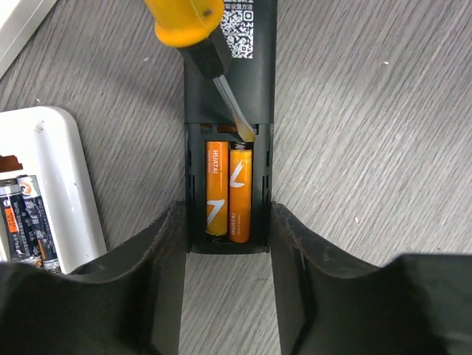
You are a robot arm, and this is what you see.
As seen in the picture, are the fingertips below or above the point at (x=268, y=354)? above
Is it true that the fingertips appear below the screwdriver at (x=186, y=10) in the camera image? yes
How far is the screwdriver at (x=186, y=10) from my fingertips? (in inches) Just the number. 3.8
